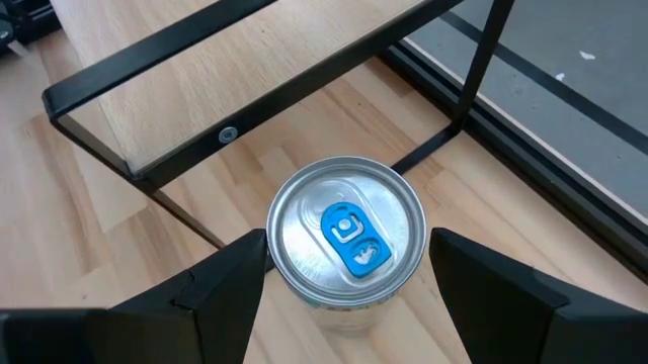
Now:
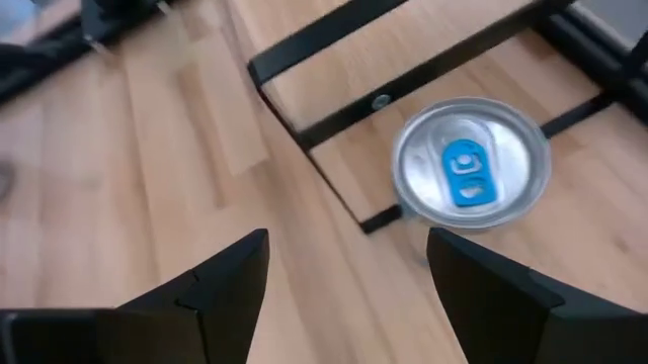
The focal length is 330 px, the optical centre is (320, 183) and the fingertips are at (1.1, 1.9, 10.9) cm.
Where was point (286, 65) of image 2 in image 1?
[100, 89]
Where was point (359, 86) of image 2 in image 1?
[201, 116]
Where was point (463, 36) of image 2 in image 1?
[307, 66]
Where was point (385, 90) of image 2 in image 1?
[229, 121]
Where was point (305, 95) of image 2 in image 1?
[141, 125]
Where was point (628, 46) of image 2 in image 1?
[462, 82]
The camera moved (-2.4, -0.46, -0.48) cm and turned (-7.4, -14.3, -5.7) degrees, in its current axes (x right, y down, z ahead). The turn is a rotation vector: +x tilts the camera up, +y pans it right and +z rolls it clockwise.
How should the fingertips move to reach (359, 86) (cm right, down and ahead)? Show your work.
Same point in image 1: (201, 116)
Lens distortion: small
Without the rotation = (201, 116) rotated by (7.4, 14.3, 5.7) degrees = (294, 68)
Parallax in x = 294 - 359 = -65 px
Pixels from centre = 294 - 320 = -26 px
Depth = (focal length * move right - pixels from centre * move ahead) / parallax = (330 * (-2.4) - (-26) * (-0.48)) / (-65) = (-792 - 12.48) / (-65) = -804.48 / (-65) = 12.4 cm
Right of the camera = (x - centre x) * depth / focal length = (359 - 320) * 12.4 / 330 = 1.5 cm
Down from the camera = (y - centre y) * depth / focal length = (86 - 183) * 12.4 / 330 = -3.6 cm
Offset = (right, down, depth) - fingertips = (1.5, -3.6, 12.4) - (1.1, 1.9, 10.9) = (0.4, -5.5, 1.5) cm
Would the fingertips close on that exact spot? no
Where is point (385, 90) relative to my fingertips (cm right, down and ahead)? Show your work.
Same point in image 1: (229, 121)
Lens distortion: small
Without the rotation = (229, 121) rotated by (7.4, 14.3, 5.7) degrees = (321, 74)
Parallax in x = 321 - 385 = -64 px
Pixels from centre = 321 - 320 = 1 px
Depth = (focal length * move right - pixels from centre * move ahead) / parallax = (330 * (-2.4) - 1 * (-0.48)) / (-64) = (-792 - (-0.48)) / (-64) = -791.52 / (-64) = 12.4 cm
Right of the camera = (x - centre x) * depth / focal length = (385 - 320) * 12.4 / 330 = 2.4 cm
Down from the camera = (y - centre y) * depth / focal length = (90 - 183) * 12.4 / 330 = -3.5 cm
Offset = (right, down, depth) - fingertips = (2.4, -3.5, 12.4) - (1.1, 1.9, 10.9) = (1.3, -5.4, 1.5) cm
Would the fingertips close on that exact spot? no
